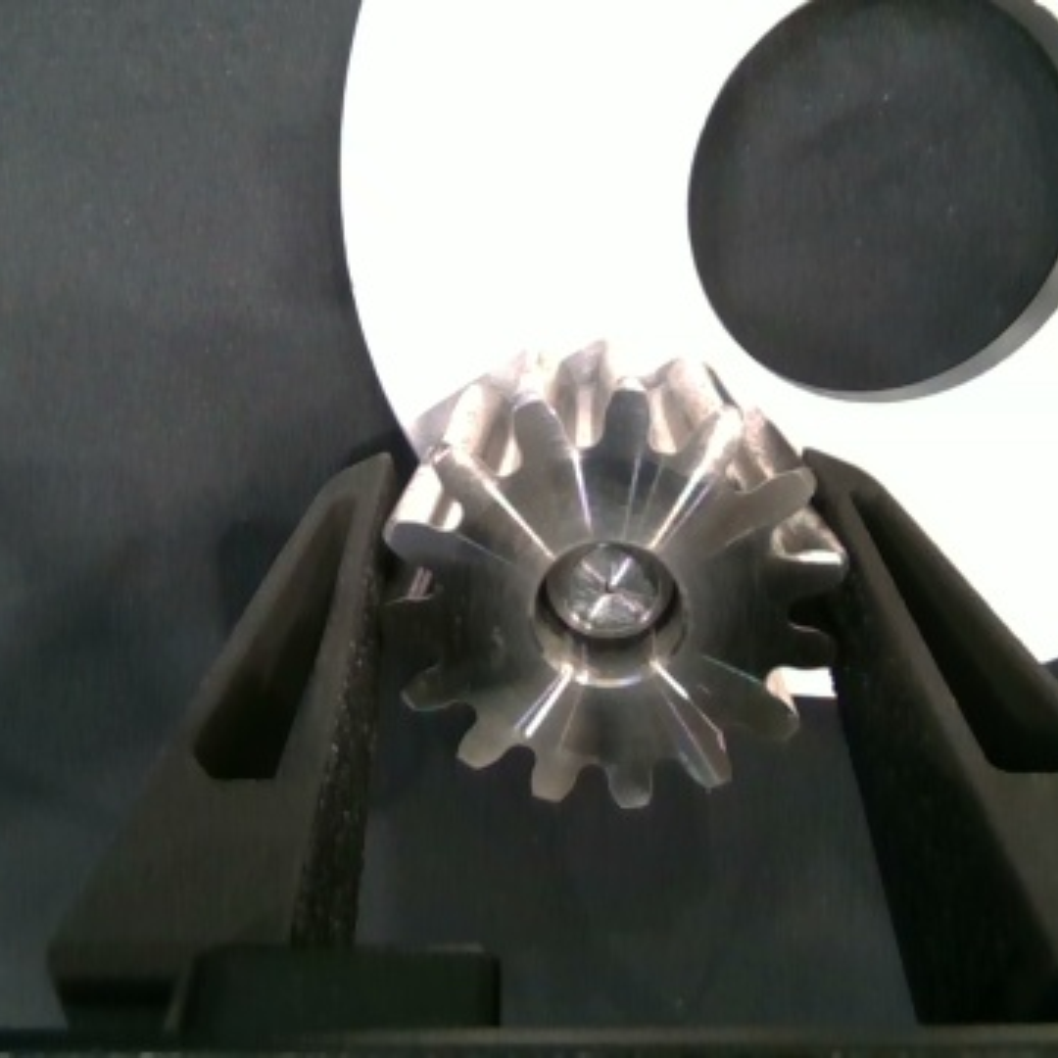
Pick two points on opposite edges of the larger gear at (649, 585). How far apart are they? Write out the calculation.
Actual span ≈ 4.4 cm
Opposite edges: (390, 543), (796, 609)
Span in the image = √((796 - 390)² + (609 - 543)²) = 411 px
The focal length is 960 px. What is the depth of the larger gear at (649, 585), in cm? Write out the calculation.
Distance from the camera = focal length · actual span / span in the image = 960 · 4.4 / 411 = 10.3 cm
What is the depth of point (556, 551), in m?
0.100
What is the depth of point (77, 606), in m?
0.152
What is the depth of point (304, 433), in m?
0.139
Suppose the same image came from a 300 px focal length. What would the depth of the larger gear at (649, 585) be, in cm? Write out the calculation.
Distance from the camera = focal length · actual span / span in the image = 300 · 4.4 / 411 = 3.2 cm
